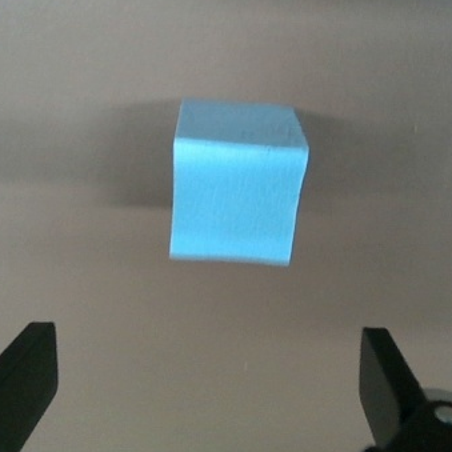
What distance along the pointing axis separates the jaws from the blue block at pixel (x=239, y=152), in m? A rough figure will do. 0.06
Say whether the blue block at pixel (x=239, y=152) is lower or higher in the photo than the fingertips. Higher.
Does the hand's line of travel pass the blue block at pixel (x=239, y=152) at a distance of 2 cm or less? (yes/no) No.
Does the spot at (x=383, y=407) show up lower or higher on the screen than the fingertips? Lower.
